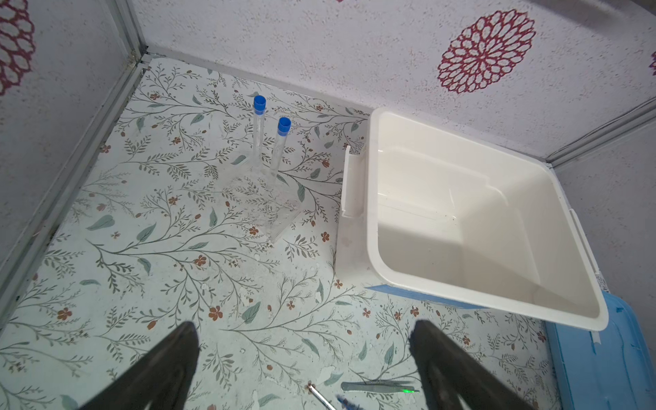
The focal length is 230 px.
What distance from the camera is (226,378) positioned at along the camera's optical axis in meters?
0.303

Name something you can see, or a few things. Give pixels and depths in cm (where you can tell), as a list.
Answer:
- see-through tube holder [270, 206]
- big white tub [369, 178]: 27.1 cm

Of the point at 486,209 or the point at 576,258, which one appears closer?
the point at 576,258

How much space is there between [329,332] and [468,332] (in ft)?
0.871

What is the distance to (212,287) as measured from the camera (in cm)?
34.1

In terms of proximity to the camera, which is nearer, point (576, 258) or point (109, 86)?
point (576, 258)

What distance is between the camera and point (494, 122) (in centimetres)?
64.2

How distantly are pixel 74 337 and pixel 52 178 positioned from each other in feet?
0.858

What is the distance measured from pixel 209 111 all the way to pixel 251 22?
19.3 centimetres

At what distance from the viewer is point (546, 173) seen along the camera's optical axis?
368 mm

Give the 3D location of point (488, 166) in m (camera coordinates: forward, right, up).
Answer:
(0.388, 0.306, 0.058)

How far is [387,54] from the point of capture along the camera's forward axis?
0.508 m

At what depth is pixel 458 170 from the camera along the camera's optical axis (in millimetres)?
409

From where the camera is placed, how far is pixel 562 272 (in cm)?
32.0

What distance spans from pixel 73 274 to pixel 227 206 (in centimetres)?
21.3

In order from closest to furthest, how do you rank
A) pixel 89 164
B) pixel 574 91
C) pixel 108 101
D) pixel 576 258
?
pixel 576 258 < pixel 89 164 < pixel 108 101 < pixel 574 91

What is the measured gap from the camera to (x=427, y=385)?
0.085 metres

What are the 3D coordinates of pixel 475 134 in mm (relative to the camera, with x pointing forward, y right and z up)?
(680, 498, 191)
